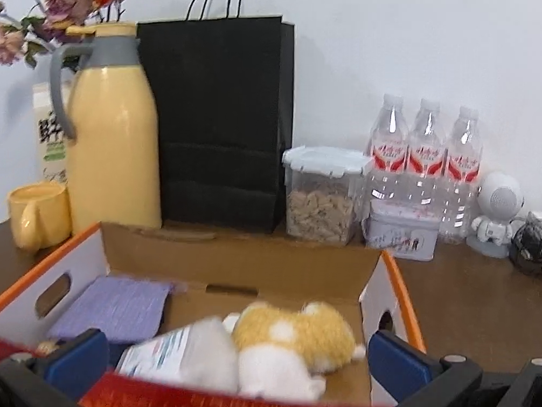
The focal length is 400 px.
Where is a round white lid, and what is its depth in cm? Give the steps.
Pixel: (329, 161)
Edge pixels: (283, 156), (368, 166)
Size in the image = √((368 − 283)² + (166 − 156)²) = 86 px
Real size ≈ 12.4 cm
Distance from the camera = focal length × real size ÷ size in the image = 400 × 12.4 ÷ 86 = 57.7 cm
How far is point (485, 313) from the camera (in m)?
0.42
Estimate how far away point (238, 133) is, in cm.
58.8
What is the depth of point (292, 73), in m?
0.58
